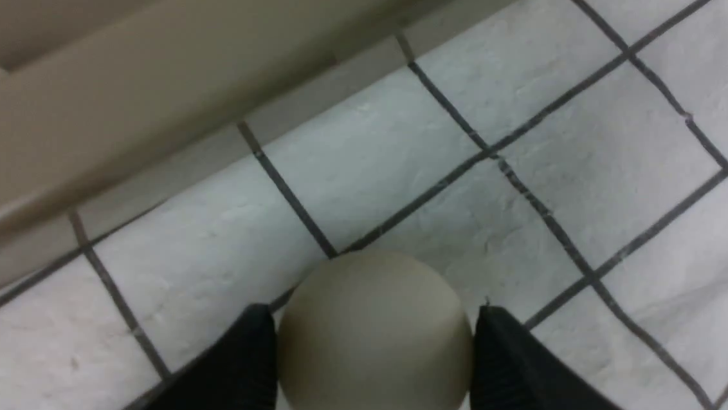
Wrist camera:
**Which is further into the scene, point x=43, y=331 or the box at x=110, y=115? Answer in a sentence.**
When point x=43, y=331 and the box at x=110, y=115 are compared by camera distance, the farther is point x=43, y=331.

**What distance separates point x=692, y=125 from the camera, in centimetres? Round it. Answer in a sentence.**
Measured from the camera, point x=692, y=125 is 15 centimetres away.

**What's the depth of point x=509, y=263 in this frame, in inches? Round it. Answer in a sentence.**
Point x=509, y=263 sits 6 inches from the camera.

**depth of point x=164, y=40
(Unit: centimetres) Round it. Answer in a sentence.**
The camera sees point x=164, y=40 at a depth of 6 centimetres.

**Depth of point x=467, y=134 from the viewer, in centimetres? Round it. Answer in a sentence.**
In camera coordinates, point x=467, y=134 has a depth of 15 centimetres.

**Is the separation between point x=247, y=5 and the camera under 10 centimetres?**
yes

